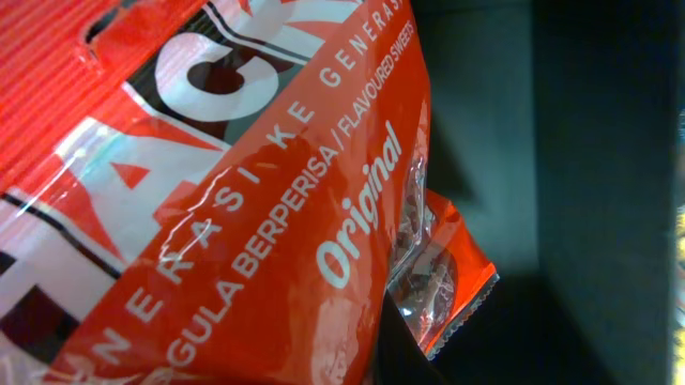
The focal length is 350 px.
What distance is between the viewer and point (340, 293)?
68mm

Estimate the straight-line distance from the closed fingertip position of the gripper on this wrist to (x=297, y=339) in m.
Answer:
0.036

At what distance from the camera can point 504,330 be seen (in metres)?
0.190

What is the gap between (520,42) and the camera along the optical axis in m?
0.170

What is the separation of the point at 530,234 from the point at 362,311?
0.153 metres

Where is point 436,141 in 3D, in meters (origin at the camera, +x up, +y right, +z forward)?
(0.025, 0.049, 0.177)

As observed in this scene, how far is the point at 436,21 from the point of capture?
0.551 feet

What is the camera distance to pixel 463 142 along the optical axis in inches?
7.01

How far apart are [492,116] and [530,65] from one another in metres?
0.029

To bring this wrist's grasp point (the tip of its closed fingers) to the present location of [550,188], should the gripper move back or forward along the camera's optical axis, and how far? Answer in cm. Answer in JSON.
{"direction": "forward", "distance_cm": 7.3}

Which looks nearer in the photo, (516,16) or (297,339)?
(297,339)

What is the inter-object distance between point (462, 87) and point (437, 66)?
17 millimetres

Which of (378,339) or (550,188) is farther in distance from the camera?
(550,188)

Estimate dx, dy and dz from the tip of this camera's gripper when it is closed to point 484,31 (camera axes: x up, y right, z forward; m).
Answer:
(0.113, 0.071, 0.074)

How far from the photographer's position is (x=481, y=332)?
7.51 inches

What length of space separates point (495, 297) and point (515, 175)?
67mm

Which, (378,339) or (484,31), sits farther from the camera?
(484,31)

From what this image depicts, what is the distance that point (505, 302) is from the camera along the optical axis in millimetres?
189

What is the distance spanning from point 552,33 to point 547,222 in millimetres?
89

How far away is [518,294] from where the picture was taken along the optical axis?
18.8cm

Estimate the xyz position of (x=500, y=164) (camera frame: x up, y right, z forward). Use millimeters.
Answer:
(14, 84, 180)

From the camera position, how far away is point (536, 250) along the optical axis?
0.611ft

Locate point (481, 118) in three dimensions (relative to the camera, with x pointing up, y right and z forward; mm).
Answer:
(37, 72, 176)

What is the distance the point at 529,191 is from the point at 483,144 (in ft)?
0.117
